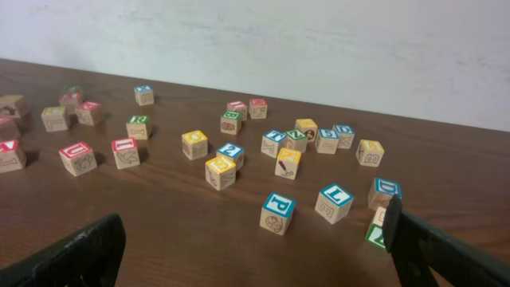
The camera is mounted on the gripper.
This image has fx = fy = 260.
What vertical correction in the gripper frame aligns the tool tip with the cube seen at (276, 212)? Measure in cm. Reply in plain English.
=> The gripper should go 11.4 cm down.
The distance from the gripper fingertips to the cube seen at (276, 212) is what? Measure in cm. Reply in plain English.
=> Roughly 19.1 cm.
